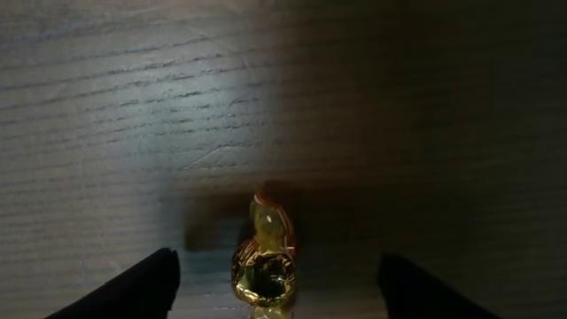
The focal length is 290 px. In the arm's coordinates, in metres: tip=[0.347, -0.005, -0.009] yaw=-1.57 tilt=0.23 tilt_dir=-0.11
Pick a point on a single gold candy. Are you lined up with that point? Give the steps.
Single gold candy: pixel (264, 267)
Going straight down, the gripper lands at: (282, 251)
Offset right in the image ≈ -0.006 m
Offset up in the image ≈ 0.001 m
Image right, in the arm's axes = (cos(yaw), sin(yaw)) = (cos(-1.57), sin(-1.57)) = (0.001, -1.000)
Image up, in the arm's axes = (-sin(yaw), cos(yaw)) = (1.000, 0.001)
Move = offset right * image right + offset up * image up = -0.006 * (0.001, -1.000) + 0.001 * (1.000, 0.001) = (0.001, 0.006) m
Goal = tip + move = (0.347, -0.005) + (0.001, 0.006) = (0.348, 0.001) m
Distance to move = sqrt(0.001^2 + 0.006^2) = 0.006 m
Lined up (within 0.02 m)? 0.006 < 0.02, so yes
